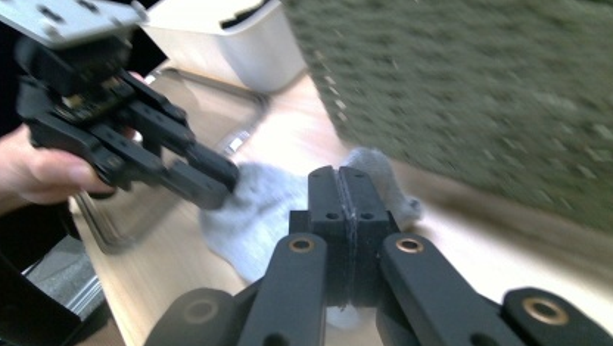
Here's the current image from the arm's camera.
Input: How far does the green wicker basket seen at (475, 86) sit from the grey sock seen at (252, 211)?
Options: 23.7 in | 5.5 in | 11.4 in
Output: 5.5 in
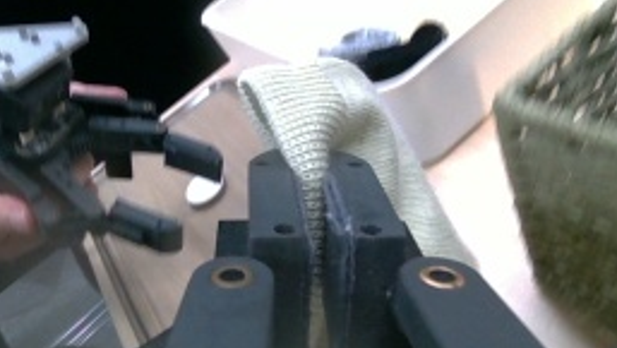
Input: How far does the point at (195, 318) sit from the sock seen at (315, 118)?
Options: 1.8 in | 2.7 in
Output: 2.7 in
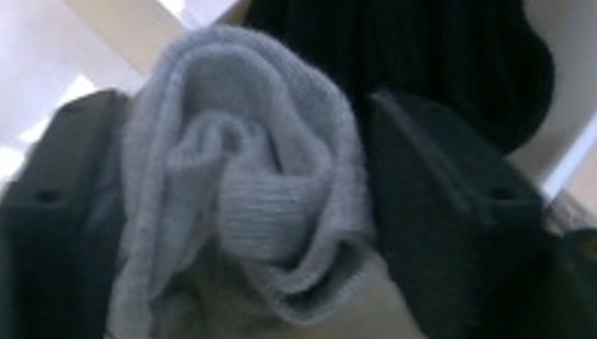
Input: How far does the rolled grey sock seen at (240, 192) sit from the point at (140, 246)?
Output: 0.6 in
